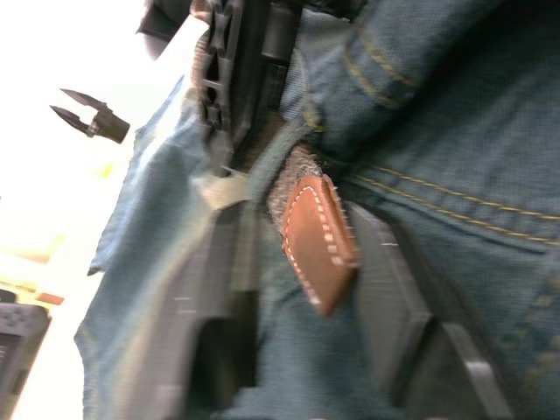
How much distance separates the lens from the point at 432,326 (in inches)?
2.32

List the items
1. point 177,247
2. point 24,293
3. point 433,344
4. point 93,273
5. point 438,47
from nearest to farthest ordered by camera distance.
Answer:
point 433,344
point 438,47
point 177,247
point 93,273
point 24,293

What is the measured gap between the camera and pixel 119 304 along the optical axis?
26.0 centimetres

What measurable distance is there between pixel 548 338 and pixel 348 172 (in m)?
0.079

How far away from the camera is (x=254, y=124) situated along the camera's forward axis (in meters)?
0.148

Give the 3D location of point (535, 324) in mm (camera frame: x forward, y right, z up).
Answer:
(69, 53, -24)

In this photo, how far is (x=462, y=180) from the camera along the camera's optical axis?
9.3cm

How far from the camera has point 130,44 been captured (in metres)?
0.882

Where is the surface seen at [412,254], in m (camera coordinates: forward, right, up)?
(0.071, 0.028, -0.010)

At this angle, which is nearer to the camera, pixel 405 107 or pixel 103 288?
pixel 405 107

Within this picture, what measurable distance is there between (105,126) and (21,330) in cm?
38.2

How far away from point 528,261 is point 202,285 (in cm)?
7.0

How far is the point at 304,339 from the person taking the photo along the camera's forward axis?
10.7 centimetres

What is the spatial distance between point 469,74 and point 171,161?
22.3cm

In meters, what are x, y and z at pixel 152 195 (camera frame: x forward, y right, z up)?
(0.275, -0.101, 0.010)

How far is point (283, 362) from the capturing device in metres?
0.109

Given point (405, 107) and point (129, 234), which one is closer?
point (405, 107)

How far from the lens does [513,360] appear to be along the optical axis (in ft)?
0.229

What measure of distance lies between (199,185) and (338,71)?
0.144m

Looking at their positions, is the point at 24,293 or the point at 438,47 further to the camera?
the point at 24,293

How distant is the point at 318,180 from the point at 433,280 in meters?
0.050

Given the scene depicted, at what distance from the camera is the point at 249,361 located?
0.067 metres

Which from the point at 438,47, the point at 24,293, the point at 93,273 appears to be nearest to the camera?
the point at 438,47
